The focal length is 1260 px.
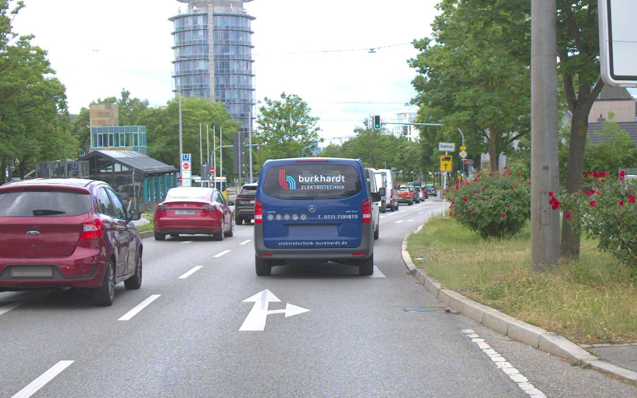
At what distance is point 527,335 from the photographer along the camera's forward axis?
11.4 m

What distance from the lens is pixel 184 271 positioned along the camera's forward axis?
20.9 m

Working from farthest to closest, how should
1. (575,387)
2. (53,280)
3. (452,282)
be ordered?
(452,282) → (53,280) → (575,387)

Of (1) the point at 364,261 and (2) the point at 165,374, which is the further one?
(1) the point at 364,261

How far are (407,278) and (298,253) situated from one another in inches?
69.6

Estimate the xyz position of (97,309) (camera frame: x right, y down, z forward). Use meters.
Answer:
(-2.55, 1.26, 14.48)

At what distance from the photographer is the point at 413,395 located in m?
8.87

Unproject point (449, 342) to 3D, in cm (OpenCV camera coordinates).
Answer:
(123, 133, 1176)

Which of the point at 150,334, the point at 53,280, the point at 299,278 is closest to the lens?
the point at 150,334

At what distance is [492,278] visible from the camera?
53.5 feet

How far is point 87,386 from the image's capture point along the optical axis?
9.18 meters

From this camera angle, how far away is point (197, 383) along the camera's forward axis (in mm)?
9274

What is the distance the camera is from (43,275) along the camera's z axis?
45.8 feet

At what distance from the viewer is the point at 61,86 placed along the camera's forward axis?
79232 mm

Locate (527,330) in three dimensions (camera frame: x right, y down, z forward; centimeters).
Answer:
(189, 119, 1141)

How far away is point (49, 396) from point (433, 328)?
509cm

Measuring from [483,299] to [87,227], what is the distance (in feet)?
14.8

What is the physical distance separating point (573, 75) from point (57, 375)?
10.0 metres

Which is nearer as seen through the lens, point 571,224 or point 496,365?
point 496,365

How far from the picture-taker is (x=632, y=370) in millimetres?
9418

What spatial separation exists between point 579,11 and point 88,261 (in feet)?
25.4

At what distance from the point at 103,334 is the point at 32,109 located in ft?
226

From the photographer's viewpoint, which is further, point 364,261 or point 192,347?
point 364,261
